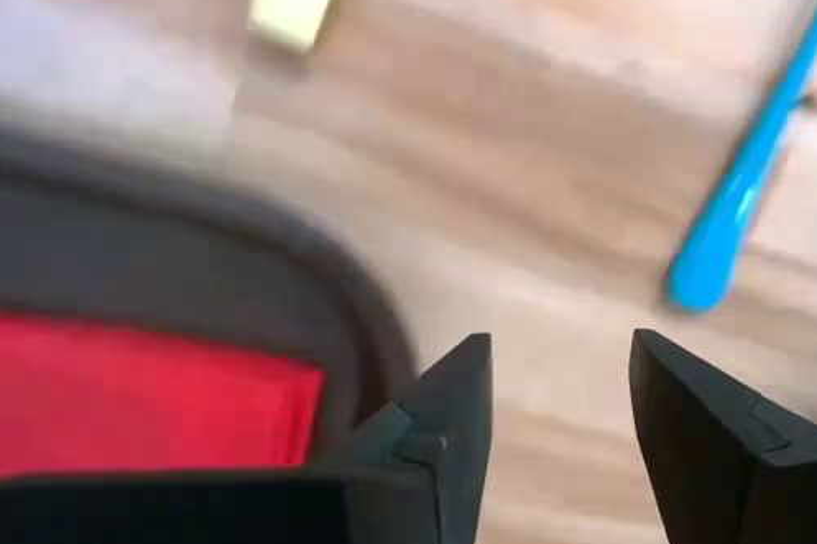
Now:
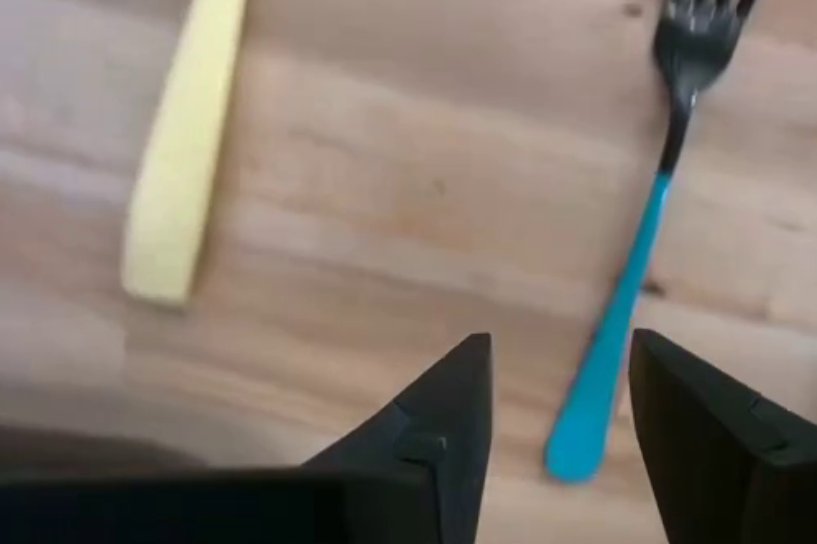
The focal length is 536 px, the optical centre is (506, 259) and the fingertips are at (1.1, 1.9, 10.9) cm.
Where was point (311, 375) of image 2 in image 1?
[435, 162]
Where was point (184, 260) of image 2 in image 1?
[317, 14]
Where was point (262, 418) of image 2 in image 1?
[375, 206]
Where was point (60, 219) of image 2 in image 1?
out of view
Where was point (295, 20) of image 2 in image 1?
out of view
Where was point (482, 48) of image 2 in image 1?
out of view
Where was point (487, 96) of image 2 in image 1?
out of view
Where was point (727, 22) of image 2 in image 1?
out of view
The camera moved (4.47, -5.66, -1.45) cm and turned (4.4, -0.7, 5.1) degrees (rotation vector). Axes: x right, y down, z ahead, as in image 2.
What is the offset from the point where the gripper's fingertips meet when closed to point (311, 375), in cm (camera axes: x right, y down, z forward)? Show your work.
Same point in image 1: (435, 162)
Lens distortion: small
Without the rotation = (435, 162) rotated by (-4.4, 0.7, -5.1) degrees = (436, 210)
Disparity in y = 210 − 375 = -165 px
Pixels from centre = 210 − 259 = -49 px
Depth = (focal length × move down − pixels from centre × move ahead) / disparity = (536 × (-5.66) − (-49) × (-1.45)) / (-165) = (-3033.76 − 71.05) / (-165) = -3104.81 / (-165) = 18.8 cm
Right of the camera = (x − centre x) × depth / focal length = (311 − 506) × 18.8 / 536 = -6.8 cm
Down from the camera = (y − centre y) × depth / focal length = (375 − 259) × 18.8 / 536 = 4.1 cm
From the fingertips = (right, down, depth) − fingertips = (-6.8, 4.1, 18.8) − (1.1, 1.9, 10.9) = (-7.9, 2.2, 7.9) cm
Between the fingers? no
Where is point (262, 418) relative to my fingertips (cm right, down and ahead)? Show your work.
Same point in image 1: (375, 206)
Lens distortion: small
Without the rotation = (375, 206) rotated by (-4.4, 0.7, -5.1) degrees = (380, 259)
Disparity in y = 259 − 418 = -159 px
Pixels from centre = 259 − 259 = 0 px
Depth = (focal length × move down − pixels from centre × move ahead) / disparity = (536 × (-5.66) − 0 × (-1.45)) / (-159) = (-3033.76 − 0) / (-159) = -3033.76 / (-159) = 19.1 cm
Right of the camera = (x − centre x) × depth / focal length = (262 − 506) × 19.1 / 536 = -8.7 cm
Down from the camera = (y − centre y) × depth / focal length = (418 − 259) × 19.1 / 536 = 5.7 cm
From the fingertips = (right, down, depth) − fingertips = (-8.7, 5.7, 19.1) − (1.1, 1.9, 10.9) = (-9.8, 3.8, 8.2) cm
Between the fingers? no
